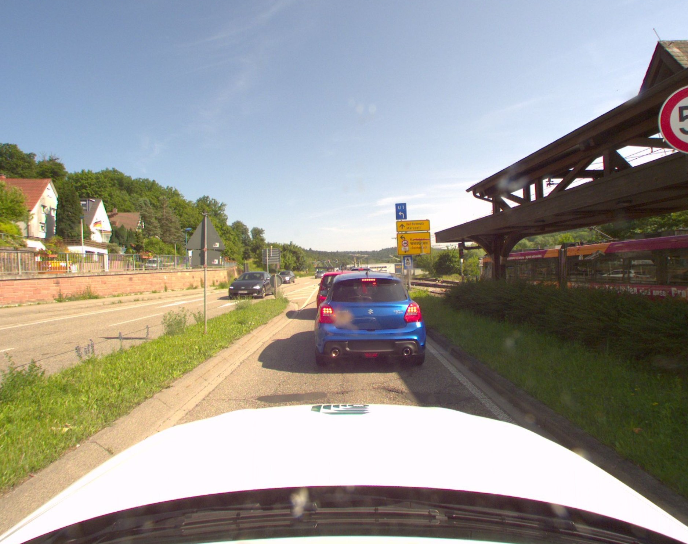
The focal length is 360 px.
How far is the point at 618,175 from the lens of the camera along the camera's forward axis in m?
5.97

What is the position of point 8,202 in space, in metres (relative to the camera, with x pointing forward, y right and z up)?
(26.37, -25.55, 5.23)

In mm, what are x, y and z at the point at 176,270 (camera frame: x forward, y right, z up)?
(26386, -12553, 75)

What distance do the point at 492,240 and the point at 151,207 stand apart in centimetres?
7581

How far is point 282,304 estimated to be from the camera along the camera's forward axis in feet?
43.8

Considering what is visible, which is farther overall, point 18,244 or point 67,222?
point 67,222

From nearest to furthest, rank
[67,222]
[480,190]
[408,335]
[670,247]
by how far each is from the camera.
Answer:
[408,335]
[480,190]
[670,247]
[67,222]

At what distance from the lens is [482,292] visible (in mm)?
9298

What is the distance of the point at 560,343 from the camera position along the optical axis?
617cm

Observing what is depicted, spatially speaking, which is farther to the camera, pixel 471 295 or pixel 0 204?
pixel 0 204

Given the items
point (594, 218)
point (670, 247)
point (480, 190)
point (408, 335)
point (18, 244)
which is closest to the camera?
point (408, 335)

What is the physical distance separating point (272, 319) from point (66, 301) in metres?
13.6

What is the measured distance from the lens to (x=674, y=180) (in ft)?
16.7

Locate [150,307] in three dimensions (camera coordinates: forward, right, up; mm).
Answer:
(15631, -8614, -1558)

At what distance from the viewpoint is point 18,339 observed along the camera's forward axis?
838 cm

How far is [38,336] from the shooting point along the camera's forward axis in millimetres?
8746

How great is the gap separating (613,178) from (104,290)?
22.7 metres

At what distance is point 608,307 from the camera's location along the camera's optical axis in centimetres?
557

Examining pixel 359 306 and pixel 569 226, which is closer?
pixel 359 306

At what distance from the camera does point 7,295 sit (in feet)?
48.1

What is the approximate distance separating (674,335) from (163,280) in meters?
26.3

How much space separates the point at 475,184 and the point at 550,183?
2932 millimetres

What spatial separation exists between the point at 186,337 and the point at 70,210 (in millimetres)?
57203
